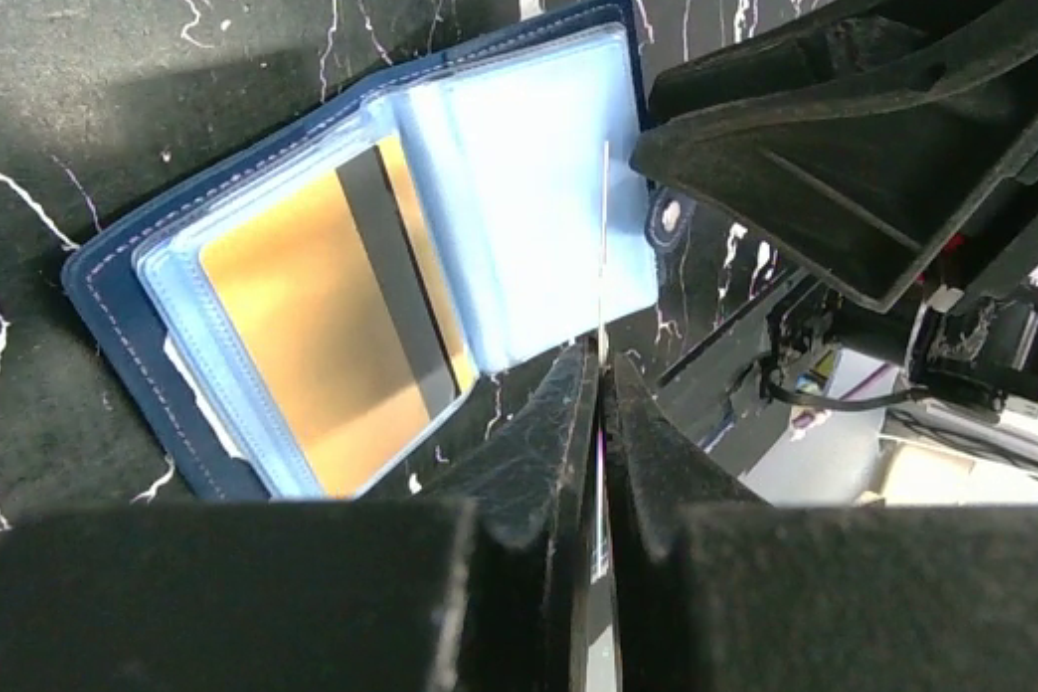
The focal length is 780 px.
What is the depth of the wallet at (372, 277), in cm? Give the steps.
Actual span: about 13.8 cm
Edge pixels: (143, 413), (638, 122)
Span in pixels = sqrt((638 - 143)^2 + (413 - 122)^2) = 574 px
Distance from the camera = focal length * actual span / span in pixels = 780 * 13.8 / 574 = 18.8 cm
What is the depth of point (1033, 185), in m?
0.183
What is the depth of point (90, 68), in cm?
14.1
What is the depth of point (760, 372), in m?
0.475
